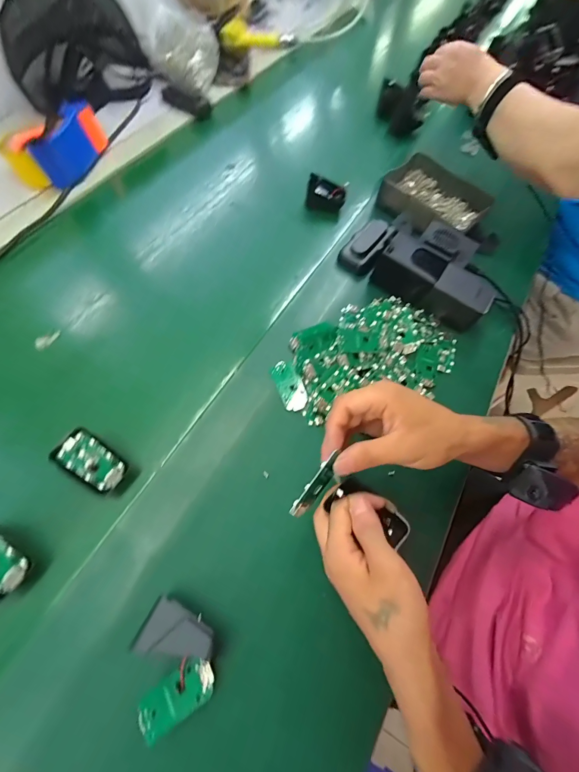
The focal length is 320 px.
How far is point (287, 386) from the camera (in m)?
0.389
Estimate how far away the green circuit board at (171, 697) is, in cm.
26.4
